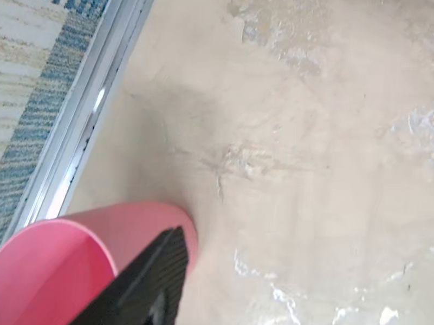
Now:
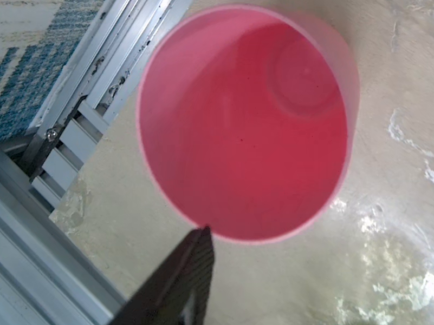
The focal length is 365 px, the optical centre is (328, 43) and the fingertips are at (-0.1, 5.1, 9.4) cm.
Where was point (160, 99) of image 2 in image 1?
out of view
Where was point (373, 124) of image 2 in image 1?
[223, 269]
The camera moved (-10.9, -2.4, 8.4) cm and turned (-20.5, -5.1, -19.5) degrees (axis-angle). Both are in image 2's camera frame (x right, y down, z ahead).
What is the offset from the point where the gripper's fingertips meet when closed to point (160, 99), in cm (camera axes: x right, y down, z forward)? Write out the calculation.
Same point in image 1: out of view, so can't triangulate
Estimated depth ≈ 14.4 cm
Right of the camera = (x - centre x) · depth / focal length = (160 - 328) · 14.4 / 365 = -6.6 cm
Down from the camera = (y - centre y) · depth / focal length = (99 - 43) · 14.4 / 365 = 2.2 cm
Offset = (right, down, depth) - fingertips = (-6.6, 2.2, 14.4) - (-0.1, 5.1, 9.4) = (-6.5, -2.9, 5.0) cm
If I closed now, would that point be between the fingertips? no
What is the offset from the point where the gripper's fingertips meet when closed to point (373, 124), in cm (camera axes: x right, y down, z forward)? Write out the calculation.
Same point in image 1: (223, 269)
Lens distortion: small
Without the rotation = (223, 269) rotated by (20.5, 5.1, 19.5) degrees = (228, 80)
Shift in x = 228 - 373 = -145 px
Pixels from centre = 228 - 328 = -100 px
Depth = (focal length · move right - pixels from centre · move ahead) / shift = (365 · (-10.9) - (-100) · 8.4) / (-145) = (-3978.5 - (-840)) / (-145) = -3138.5 / (-145) = 21.6 cm
Right of the camera ≈ 2.7 cm
Down from the camera ≈ 4.5 cm
Offset = (right, down, depth) - fingertips = (2.7, 4.5, 21.6) - (-0.1, 5.1, 9.4) = (2.8, -0.6, 12.2) cm
If I closed now, would that point be between the fingertips? no
